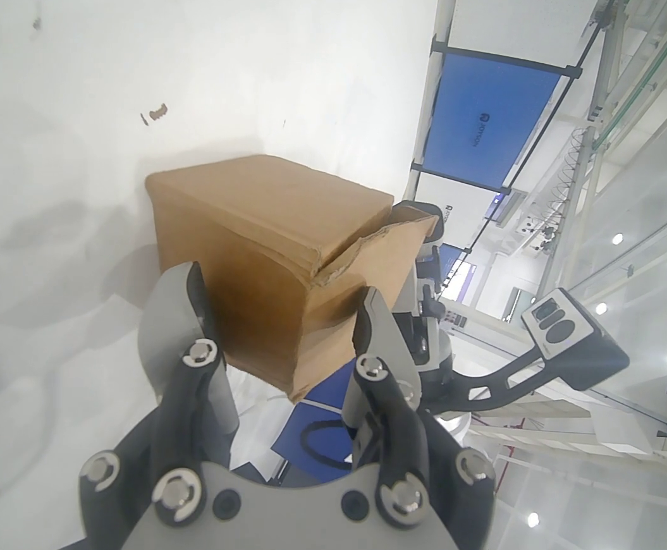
Query: How far is point (x=320, y=301) from me, looking through this camera? Use centimetres.
Result: 10.4
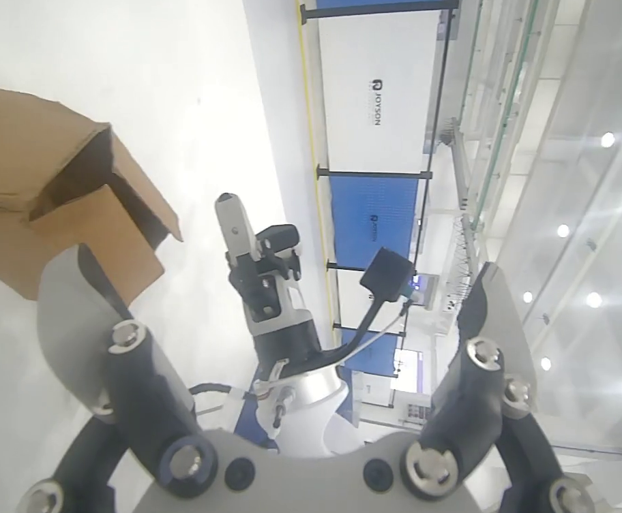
Query: How far is point (x=212, y=417) from me, looking through this camera? Use centimetres.
Result: 49.5
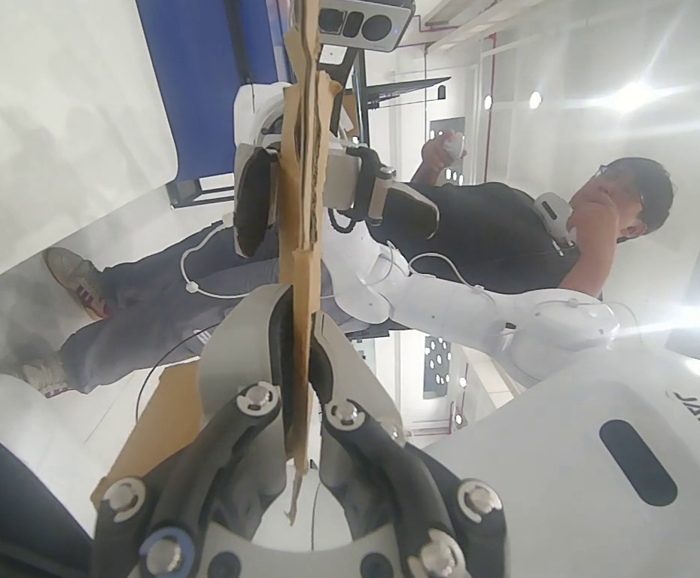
Query: How far is point (x=244, y=59) from me, looking through this camera? Use centimetres.
Result: 59.9
